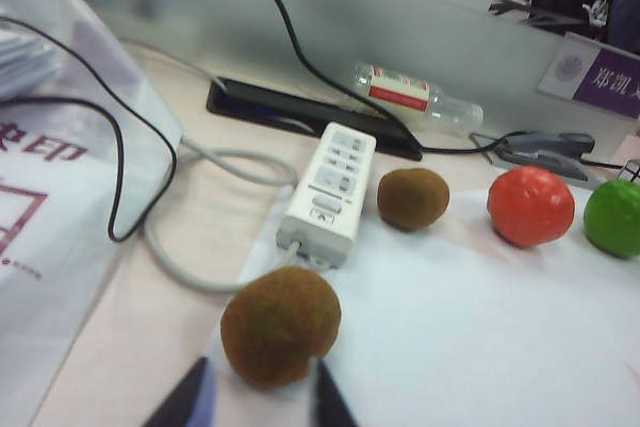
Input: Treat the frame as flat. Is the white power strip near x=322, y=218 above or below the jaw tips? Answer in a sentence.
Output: The white power strip near x=322, y=218 appears above the jaw tips in the frame.
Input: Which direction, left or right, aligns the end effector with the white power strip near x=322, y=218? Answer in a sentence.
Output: To reach the white power strip near x=322, y=218, the hand has to go right.
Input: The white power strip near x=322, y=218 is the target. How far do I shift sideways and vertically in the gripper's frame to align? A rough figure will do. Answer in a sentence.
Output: In the gripper's own frame, pointing the fingers straight at the white power strip near x=322, y=218 calls for a shift of 2 centimeters right and 12 centimeters down.
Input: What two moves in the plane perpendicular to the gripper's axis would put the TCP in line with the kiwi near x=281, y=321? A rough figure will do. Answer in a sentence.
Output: The in-plane displacement from the gripper axis to the kiwi near x=281, y=321 amounts to 1 centimeter left and 11 centimeters down.
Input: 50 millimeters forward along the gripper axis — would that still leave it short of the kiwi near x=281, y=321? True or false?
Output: true
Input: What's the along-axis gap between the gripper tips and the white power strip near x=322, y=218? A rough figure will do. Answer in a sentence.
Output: Ignoring sideways offset, the white power strip near x=322, y=218 is ahead of the fingertips along the gripper's axis by 23 centimeters.
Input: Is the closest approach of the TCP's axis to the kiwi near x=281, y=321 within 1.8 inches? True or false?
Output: false
